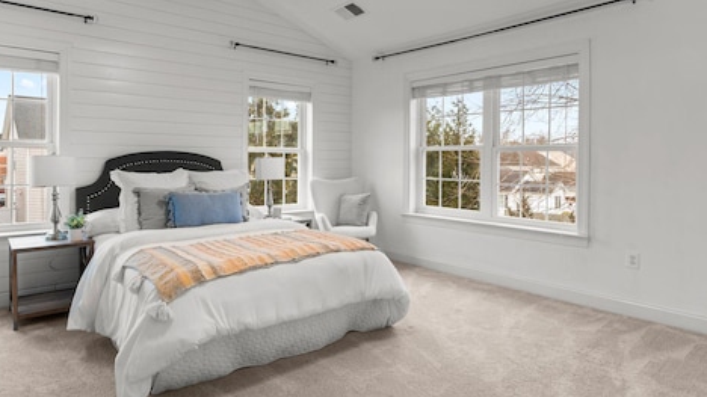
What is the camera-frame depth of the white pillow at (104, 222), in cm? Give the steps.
Opposite edges: (85, 223), (120, 223)
Actual size across the view ≈ 27.4 cm
Apparent size = 120 − 85 = 35 px
Focal length ≈ 500 px
Distance = focal length × actual size / apparent size = 500 × 27.4 / 35 = 391.4 cm
